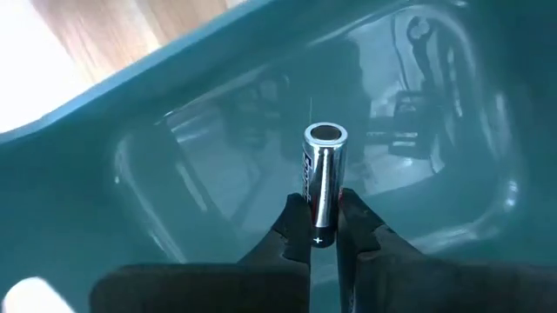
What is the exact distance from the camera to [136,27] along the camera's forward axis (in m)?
0.122

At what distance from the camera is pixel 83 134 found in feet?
0.372

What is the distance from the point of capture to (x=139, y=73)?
0.077m

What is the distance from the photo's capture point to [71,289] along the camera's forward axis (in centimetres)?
11.5

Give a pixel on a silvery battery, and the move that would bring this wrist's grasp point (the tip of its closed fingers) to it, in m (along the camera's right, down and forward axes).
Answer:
(322, 177), offset (0.002, -0.013, -0.024)

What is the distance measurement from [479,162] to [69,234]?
0.177 m

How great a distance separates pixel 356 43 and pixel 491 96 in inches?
2.24

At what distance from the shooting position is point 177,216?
0.151 metres

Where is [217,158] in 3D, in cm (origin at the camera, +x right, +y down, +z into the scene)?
(-3.1, 0.0, 13.5)

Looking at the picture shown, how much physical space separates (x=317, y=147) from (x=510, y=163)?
0.093 m

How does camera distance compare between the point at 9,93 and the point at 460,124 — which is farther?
the point at 9,93

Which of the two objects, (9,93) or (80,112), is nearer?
(80,112)

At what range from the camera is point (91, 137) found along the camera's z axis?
120 mm

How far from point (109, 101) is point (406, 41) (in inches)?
4.34

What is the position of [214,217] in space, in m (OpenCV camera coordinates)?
(-0.035, 0.031, 0.148)

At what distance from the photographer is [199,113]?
0.127m

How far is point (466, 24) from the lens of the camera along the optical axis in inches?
4.05

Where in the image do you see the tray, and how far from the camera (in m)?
(175, 175), 0.141 m

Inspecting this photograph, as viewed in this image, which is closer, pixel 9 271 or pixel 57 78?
pixel 9 271
